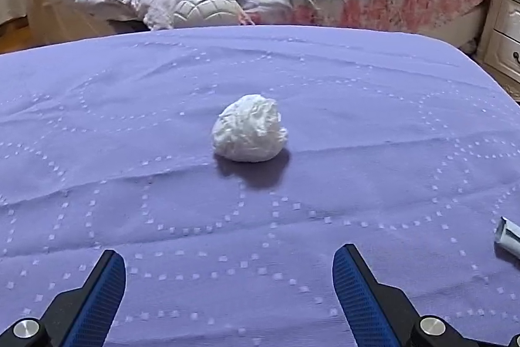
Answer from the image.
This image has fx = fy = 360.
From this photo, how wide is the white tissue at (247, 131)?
1.6 in
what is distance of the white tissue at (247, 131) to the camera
7.8 in
